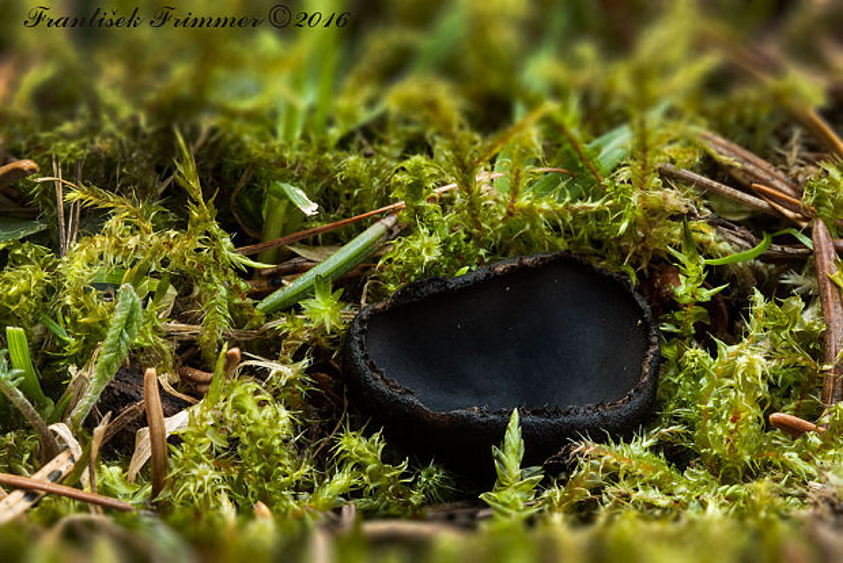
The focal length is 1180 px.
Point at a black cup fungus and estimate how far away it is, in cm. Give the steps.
Pixel: (505, 361)
Edge pixels: (347, 377), (657, 344)
Size in the image = √((657 − 347)² + (377 − 344)²) = 312 px
True size ≈ 2.5 cm
Distance from the camera = focal length × true size / size in the image = 1180 × 2.5 / 312 = 9.5 cm
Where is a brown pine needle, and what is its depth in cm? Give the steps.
Pixel: (346, 220)
Edge pixels: (237, 250), (560, 169)
Size in the image = √((560 − 237)² + (250 − 169)²) = 333 px
True size ≈ 2.8 cm
Distance from the camera = focal length × true size / size in the image = 1180 × 2.8 / 333 = 9.9 cm
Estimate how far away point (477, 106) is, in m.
0.12
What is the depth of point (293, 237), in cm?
10.0
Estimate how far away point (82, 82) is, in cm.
11.5
